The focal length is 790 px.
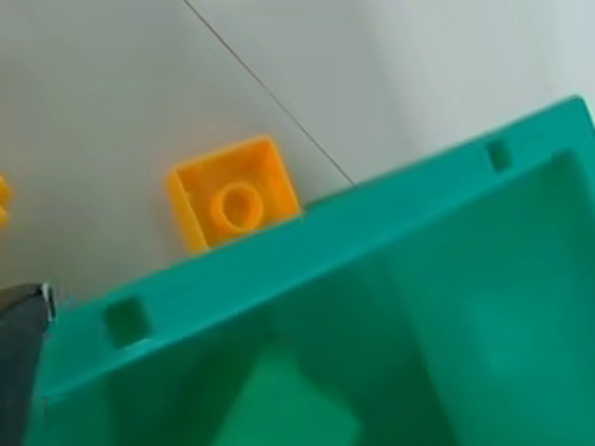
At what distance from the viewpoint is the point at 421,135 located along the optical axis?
0.251 metres

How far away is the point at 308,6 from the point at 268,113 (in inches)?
1.47

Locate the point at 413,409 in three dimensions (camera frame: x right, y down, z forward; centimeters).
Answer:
(3.3, 5.3, 22.1)

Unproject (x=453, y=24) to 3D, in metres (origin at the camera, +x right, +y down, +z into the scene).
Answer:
(0.052, -0.067, 0.264)

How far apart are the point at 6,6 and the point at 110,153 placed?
1.67 inches

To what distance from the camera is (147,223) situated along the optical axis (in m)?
0.195

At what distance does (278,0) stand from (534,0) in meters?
0.111

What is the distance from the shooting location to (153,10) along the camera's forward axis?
0.679ft

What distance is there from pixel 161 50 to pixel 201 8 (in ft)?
0.059

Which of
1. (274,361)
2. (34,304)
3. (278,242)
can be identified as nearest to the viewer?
(34,304)

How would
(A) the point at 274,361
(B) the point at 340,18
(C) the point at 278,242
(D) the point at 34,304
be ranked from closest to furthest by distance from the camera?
(D) the point at 34,304
(C) the point at 278,242
(A) the point at 274,361
(B) the point at 340,18

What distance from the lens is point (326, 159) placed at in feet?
0.751

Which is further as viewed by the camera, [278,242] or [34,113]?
[34,113]

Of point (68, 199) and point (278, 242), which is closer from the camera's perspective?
point (278, 242)

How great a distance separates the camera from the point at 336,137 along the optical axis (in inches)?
9.12

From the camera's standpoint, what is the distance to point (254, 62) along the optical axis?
22.1 centimetres

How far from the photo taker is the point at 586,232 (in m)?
0.159

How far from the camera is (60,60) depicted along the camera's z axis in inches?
7.55

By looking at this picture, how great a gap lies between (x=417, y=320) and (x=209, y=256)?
11.1 centimetres

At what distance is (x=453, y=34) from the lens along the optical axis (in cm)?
26.4

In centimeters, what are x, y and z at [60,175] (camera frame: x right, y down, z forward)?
(-5.7, -1.1, 18.7)

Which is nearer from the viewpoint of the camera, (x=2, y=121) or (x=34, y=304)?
(x=34, y=304)
